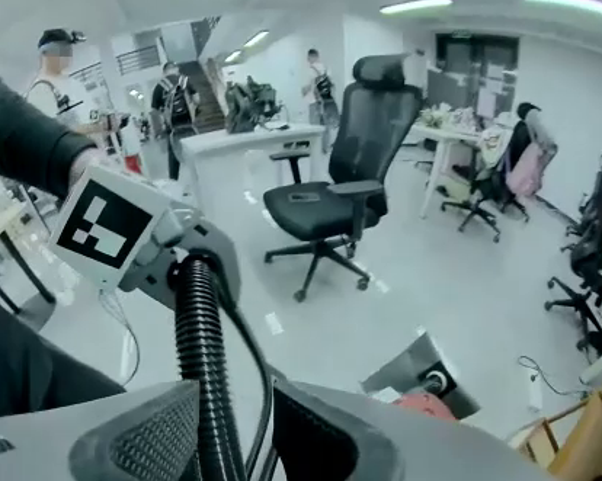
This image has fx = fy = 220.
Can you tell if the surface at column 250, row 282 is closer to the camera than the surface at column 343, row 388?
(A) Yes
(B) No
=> B
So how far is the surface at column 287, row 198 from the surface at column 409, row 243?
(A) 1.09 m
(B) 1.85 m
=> A
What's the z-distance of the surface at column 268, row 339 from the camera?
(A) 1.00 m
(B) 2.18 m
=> A
